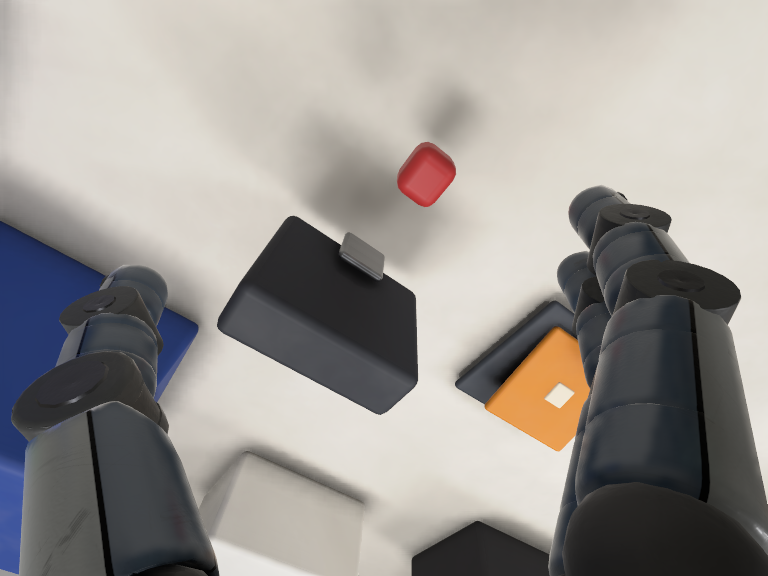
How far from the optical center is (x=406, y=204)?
0.39m

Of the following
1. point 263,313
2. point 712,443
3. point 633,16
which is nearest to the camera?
point 712,443

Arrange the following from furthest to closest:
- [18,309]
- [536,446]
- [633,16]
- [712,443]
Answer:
[536,446] → [18,309] → [633,16] → [712,443]

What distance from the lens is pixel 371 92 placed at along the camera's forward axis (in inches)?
13.29

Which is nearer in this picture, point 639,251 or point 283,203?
point 639,251

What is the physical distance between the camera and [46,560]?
4.8 centimetres

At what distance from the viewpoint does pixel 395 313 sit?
31.3cm

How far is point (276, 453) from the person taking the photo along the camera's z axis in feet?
2.05

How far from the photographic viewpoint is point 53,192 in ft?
1.33

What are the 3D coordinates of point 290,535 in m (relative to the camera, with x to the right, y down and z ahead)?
(-0.139, 0.367, 0.568)

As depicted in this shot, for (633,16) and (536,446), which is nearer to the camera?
(633,16)

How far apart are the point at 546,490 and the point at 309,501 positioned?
0.39 meters

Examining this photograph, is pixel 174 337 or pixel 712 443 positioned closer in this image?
pixel 712 443

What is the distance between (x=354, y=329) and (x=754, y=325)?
484 mm

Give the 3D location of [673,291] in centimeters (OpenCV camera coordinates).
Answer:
(5.2, 0.1, 6.8)

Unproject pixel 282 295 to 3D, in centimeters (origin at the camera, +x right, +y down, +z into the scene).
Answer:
(-6.4, 0.5, 24.3)

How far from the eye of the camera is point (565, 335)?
430 mm

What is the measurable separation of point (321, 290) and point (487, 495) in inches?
22.27

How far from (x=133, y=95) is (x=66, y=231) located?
0.19m

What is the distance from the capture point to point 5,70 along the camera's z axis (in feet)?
1.13

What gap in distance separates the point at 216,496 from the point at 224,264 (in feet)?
1.30

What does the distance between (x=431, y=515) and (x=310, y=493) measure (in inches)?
9.11

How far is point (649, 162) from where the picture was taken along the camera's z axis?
0.35 m
